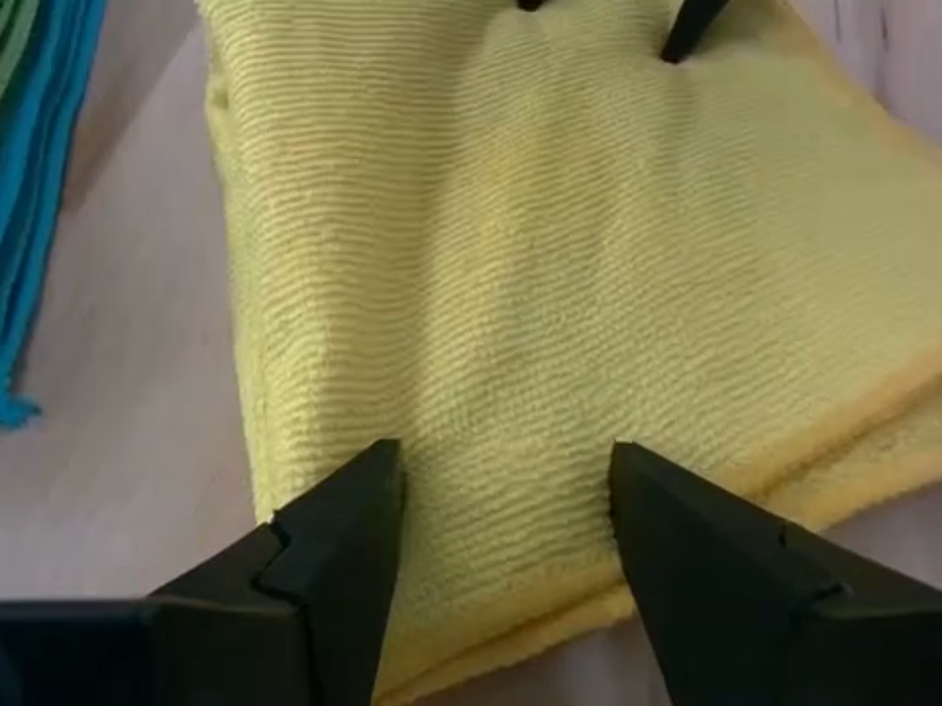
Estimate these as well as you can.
What move in the plane normal to the approach direction makes the tool tip face the yellow towel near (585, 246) head-on?
Right: 0.02 m, then up: 0.03 m
Give the along-axis distance from the fingertip plane to the yellow towel.
About 0.03 m
